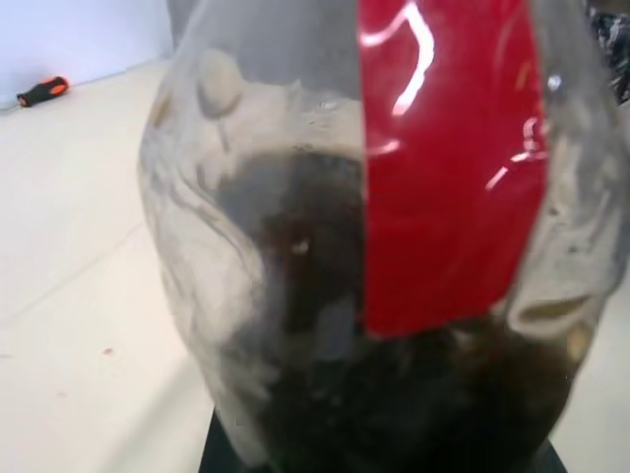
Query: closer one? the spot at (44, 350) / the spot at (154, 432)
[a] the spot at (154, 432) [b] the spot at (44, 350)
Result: a
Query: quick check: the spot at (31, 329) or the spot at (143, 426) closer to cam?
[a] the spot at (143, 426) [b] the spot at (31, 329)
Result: a
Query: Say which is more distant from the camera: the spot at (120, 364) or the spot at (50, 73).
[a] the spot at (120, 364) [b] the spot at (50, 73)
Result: b
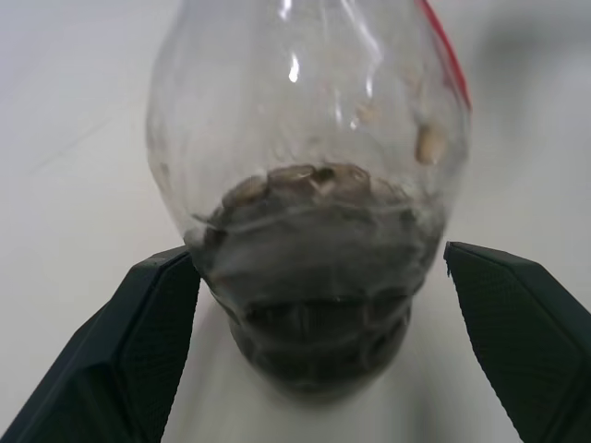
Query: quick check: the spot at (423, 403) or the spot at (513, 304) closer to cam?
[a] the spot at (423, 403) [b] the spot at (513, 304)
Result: b
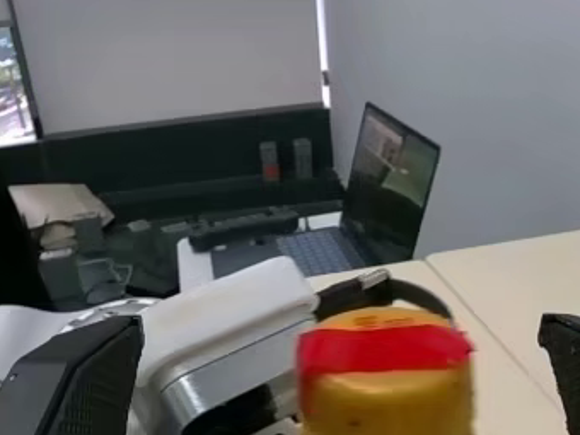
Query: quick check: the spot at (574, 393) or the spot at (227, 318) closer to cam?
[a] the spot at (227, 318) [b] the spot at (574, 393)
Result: b
